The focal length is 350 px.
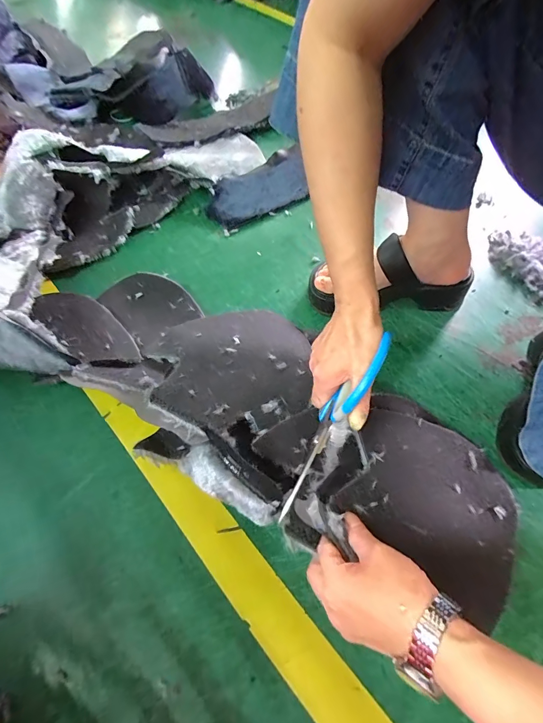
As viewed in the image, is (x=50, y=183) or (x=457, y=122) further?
(x=50, y=183)

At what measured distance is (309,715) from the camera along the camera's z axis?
295 millimetres

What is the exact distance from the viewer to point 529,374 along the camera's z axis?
461 mm

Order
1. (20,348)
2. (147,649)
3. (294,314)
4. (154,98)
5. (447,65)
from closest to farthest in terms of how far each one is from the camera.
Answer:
1. (447,65)
2. (147,649)
3. (20,348)
4. (294,314)
5. (154,98)

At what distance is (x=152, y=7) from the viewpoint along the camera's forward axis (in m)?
1.06

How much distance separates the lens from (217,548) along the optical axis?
357mm

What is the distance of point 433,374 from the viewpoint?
46.1 cm

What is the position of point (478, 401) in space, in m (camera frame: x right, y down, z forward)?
(0.266, 0.051, 0.443)

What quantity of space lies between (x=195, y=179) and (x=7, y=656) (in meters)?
0.66

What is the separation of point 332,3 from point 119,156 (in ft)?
1.46

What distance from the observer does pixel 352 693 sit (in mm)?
307

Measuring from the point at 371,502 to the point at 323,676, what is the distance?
15.9cm

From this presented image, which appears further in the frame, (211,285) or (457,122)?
(211,285)

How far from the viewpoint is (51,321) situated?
1.544 ft

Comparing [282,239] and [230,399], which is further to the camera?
[282,239]

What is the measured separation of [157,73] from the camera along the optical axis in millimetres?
656

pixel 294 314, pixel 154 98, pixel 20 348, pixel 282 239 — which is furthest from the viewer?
pixel 154 98

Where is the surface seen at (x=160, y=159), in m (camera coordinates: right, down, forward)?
(-0.188, -0.345, 0.588)

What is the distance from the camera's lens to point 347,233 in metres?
0.30

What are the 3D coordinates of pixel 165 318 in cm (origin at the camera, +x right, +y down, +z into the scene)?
(-14.8, -6.0, 48.1)

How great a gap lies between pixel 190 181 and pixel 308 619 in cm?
64.8

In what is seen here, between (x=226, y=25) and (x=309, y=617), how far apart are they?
58.03 inches

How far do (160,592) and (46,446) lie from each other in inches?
8.48
